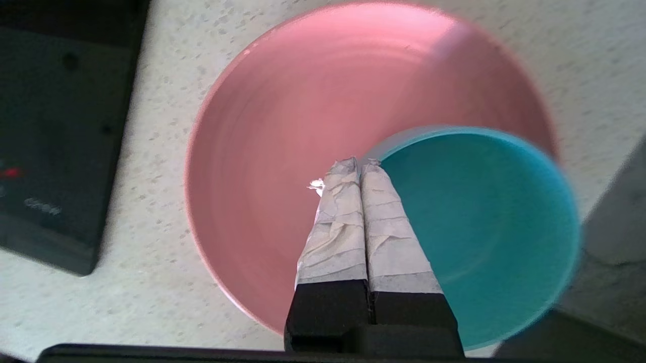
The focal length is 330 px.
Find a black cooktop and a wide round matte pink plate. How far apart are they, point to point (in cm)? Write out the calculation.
Black cooktop: pixel (70, 39), depth ~ 19.0 cm
Wide round matte pink plate: pixel (369, 69), depth ~ 18.4 cm
Difference across the image ~ 17.5 cm
Depth difference = 19.0 - 18.4 = 0.6 cm
Total distance = sqrt(difference across the image**2 + depth difference**2) = sqrt(17.5**2 + 0.6**2) = 17.5 cm
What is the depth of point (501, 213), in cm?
19.2
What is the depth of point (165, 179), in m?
0.217
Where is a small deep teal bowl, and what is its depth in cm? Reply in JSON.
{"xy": [483, 189], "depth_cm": 19.3}
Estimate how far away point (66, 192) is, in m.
0.215
